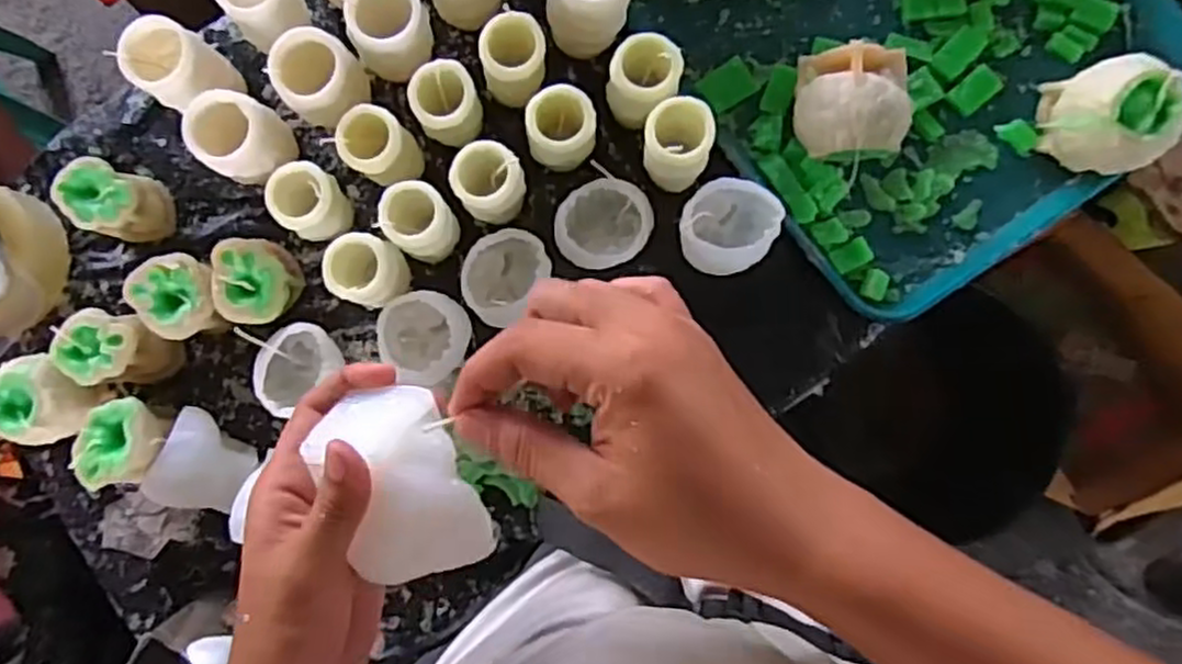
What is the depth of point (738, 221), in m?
0.601
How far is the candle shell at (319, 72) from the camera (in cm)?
65.2
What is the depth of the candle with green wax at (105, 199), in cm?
68.6
